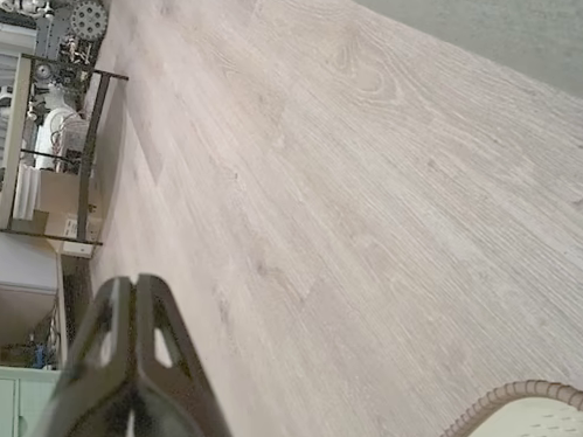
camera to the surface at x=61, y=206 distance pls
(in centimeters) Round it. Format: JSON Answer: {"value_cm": 229}
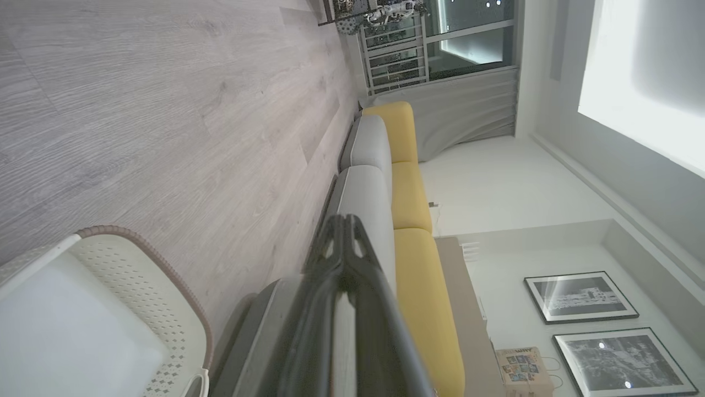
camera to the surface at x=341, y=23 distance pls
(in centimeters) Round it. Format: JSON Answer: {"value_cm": 273}
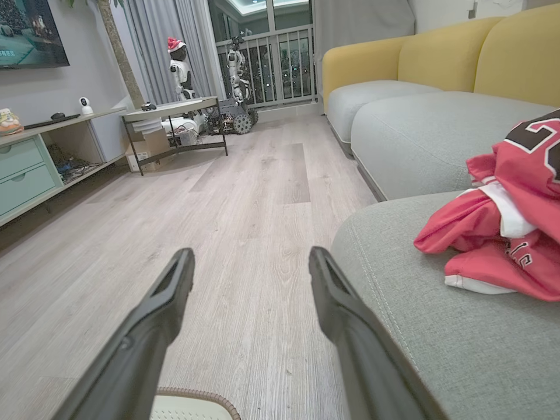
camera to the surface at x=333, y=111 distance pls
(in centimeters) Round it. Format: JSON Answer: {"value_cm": 222}
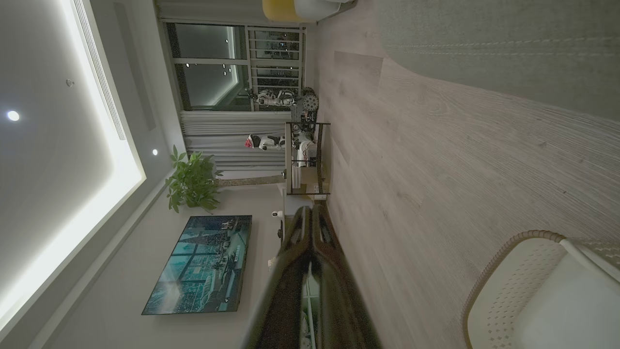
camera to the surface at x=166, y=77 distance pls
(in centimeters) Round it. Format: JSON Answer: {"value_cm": 349}
